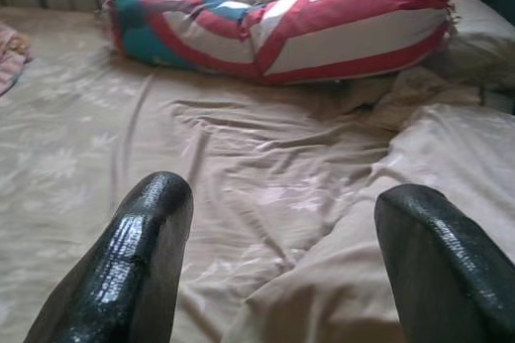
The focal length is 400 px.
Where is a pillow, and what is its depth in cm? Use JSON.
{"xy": [372, 23], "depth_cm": 70.9}
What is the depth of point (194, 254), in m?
0.501
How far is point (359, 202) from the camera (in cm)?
49.5
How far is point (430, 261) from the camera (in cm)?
7.5
